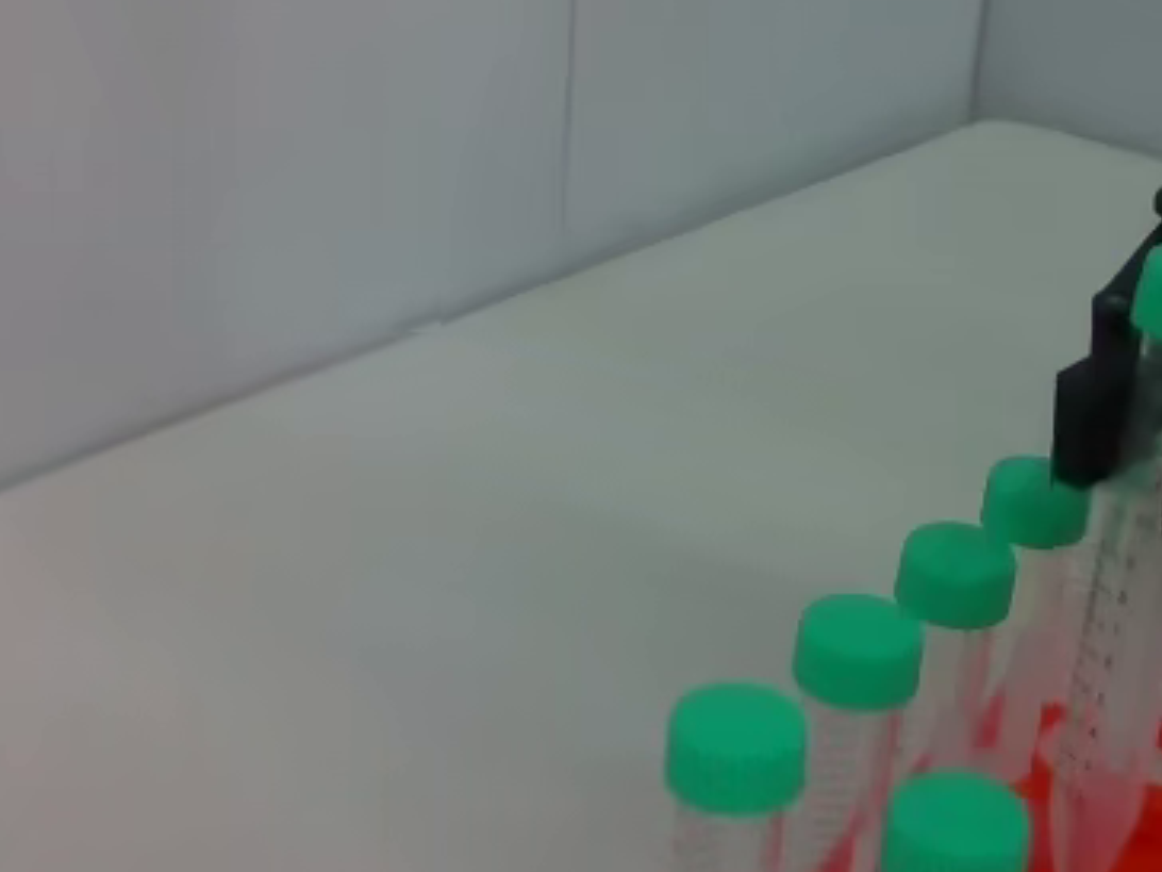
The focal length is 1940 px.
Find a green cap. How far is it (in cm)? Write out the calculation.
Position in the image: (959, 835)
Edges: (885, 844), (1029, 844)
Apparent span = 1029 - 885 = 144 px
True span ≈ 2.0 cm
Depth = focal length · true span / apparent span = 1940 · 2.0 / 144 = 26.9 cm
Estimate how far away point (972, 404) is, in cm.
71.7
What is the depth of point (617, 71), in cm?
78.1
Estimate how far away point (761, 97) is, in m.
0.886
